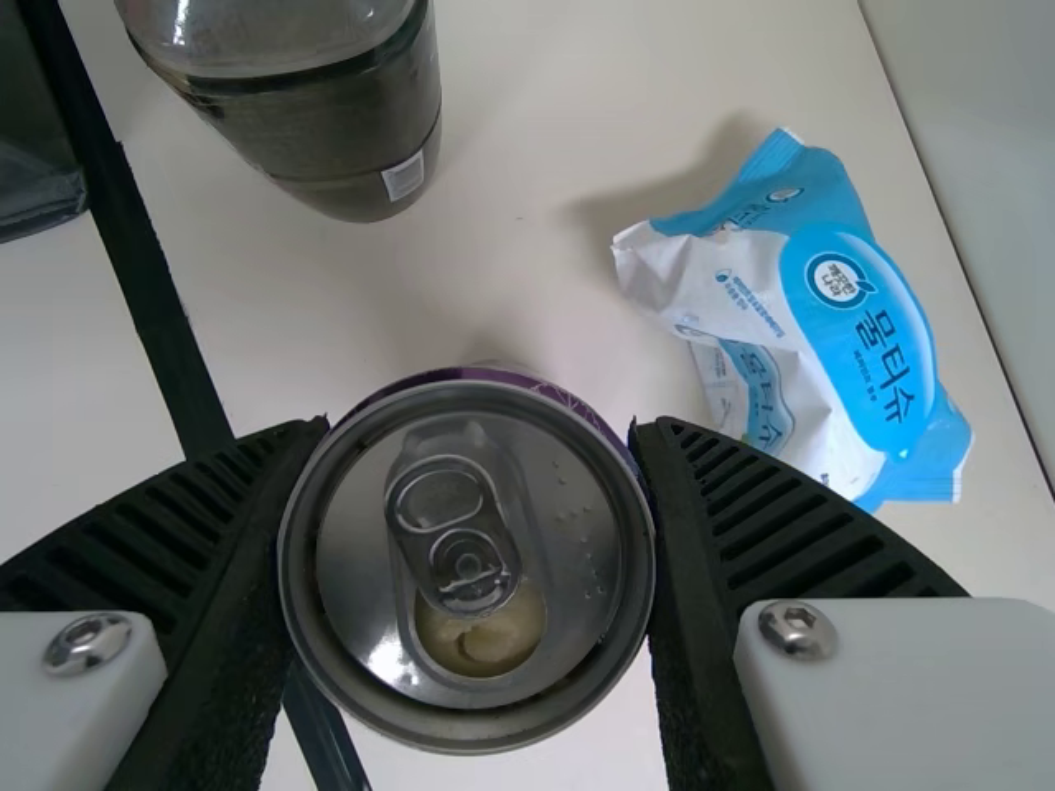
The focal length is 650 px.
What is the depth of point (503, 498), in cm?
9.4
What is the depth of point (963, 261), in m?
0.272
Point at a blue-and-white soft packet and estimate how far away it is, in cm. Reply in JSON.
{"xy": [848, 330], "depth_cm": 19.5}
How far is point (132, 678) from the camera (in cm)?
6.1
